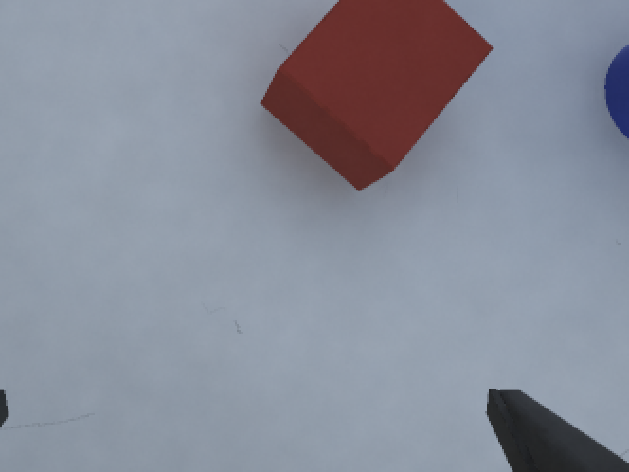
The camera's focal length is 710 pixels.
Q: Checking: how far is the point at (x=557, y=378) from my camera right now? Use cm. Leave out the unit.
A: 23.5
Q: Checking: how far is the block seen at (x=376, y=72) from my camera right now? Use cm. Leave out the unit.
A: 19.5
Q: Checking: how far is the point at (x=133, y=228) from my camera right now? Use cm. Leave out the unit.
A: 20.9
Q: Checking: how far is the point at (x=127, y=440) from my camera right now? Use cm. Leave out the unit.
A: 20.3
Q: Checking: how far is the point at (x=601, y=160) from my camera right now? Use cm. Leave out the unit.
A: 24.7
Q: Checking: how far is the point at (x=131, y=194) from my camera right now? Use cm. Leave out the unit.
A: 21.0
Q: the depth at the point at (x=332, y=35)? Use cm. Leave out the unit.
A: 19.3
